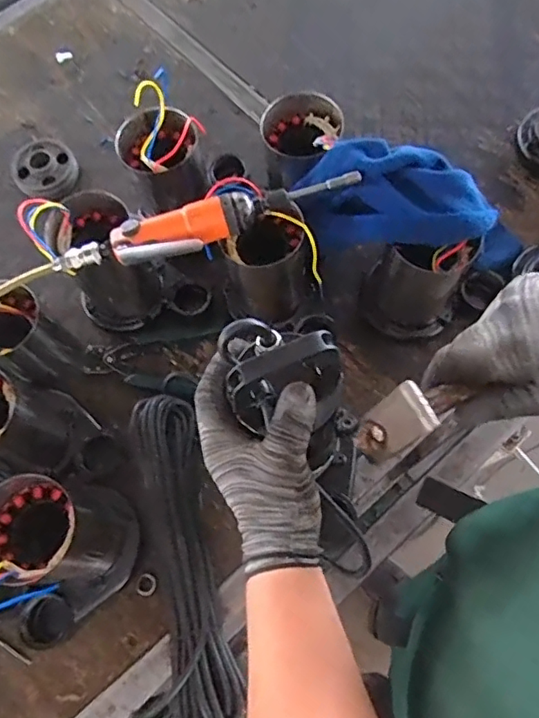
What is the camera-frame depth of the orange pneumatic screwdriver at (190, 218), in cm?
54.9
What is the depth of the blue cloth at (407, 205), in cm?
57.9
